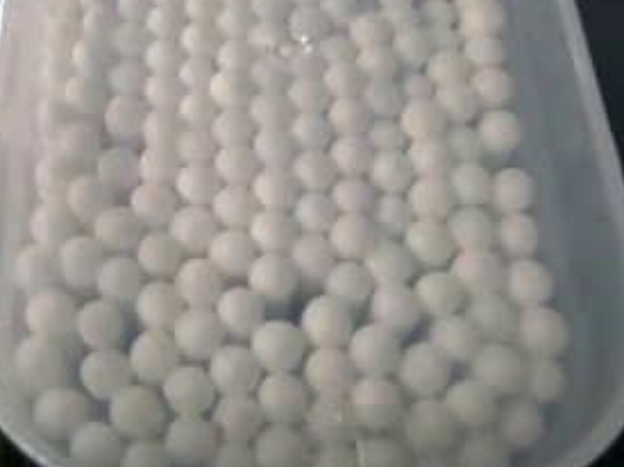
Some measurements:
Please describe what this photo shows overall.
A pale, see-through container with rounded corners is packed with many small white rounded things. They sit close together in uneven rows, with a few darker gaps between them. The background at the corners is dark.

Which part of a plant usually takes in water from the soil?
The roots

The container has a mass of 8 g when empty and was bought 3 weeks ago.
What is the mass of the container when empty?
8 g

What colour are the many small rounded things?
White

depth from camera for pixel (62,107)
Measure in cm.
8.3 cm

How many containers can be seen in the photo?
There is one container.

